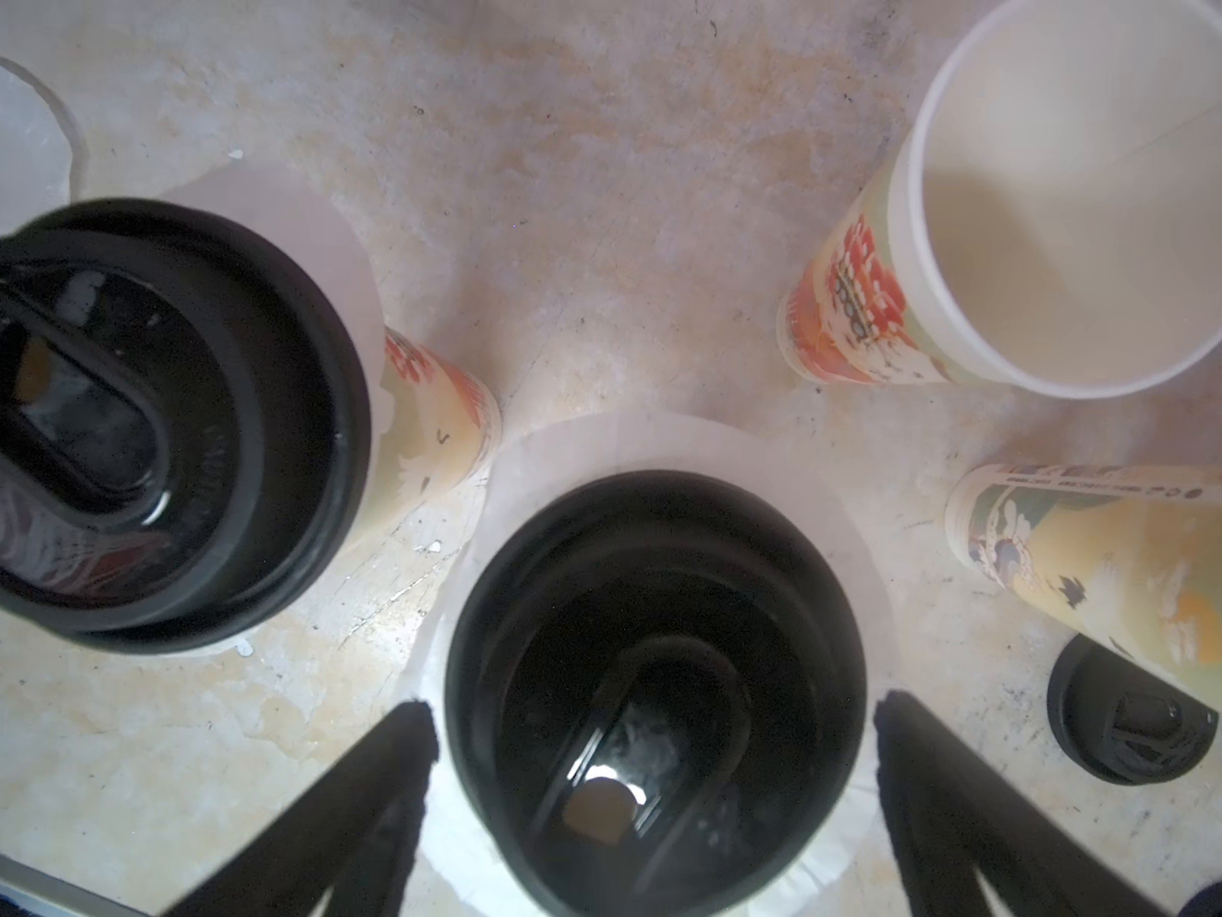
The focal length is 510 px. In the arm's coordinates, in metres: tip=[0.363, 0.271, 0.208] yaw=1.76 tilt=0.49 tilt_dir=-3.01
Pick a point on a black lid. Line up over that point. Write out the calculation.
Black lid: pixel (656, 682)
Where the gripper would land: (651, 734)
Gap right in the image ≈ 0.001 m
Gap up in the image ≈ 0.009 m
Image right, in the arm's axes = (cos(yaw), sin(yaw)) = (cos(1.76), sin(1.76)) = (-0.188, 0.982)
Image up, in the arm's axes = (-sin(yaw), cos(yaw)) = (-0.982, -0.188)
Move = gap right · image right + gap up · image up = 0.001 · (-0.188, 0.982) + 0.009 · (-0.982, -0.188) = (-0.009, -0.001) m
New position = tip + move = (0.363, 0.271) + (-0.009, -0.001) = (0.354, 0.270) m
Distance to move = √((-0.009)² + (-0.001)²) = 0.009 m
Lined up before the move (within 0.02 m)? 0.009 < 0.02, so yes
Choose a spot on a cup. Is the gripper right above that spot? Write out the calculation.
Cup: pixel (1211, 571)
Where the gripper would land: (651, 734)
Gap right in the image ≈ 0.164 m
Gap up in the image ≈ 0.021 m
Image right, in the arm's axes = (cos(yaw), sin(yaw)) = (cos(1.76), sin(1.76)) = (-0.188, 0.982)
Image up, in the arm's axes = (-sin(yaw), cos(yaw)) = (-0.982, -0.188)
Move = gap right · image right + gap up · image up = 0.164 · (-0.188, 0.982) + 0.021 · (-0.982, -0.188) = (-0.051, 0.157) m
New position = tip + move = (0.363, 0.271) + (-0.051, 0.157) = (0.312, 0.428) m
Distance to move = √((-0.051)² + 0.157²) = 0.165 m
Lined up (within 0.02 m)? 0.165 ≥ 0.02, so no
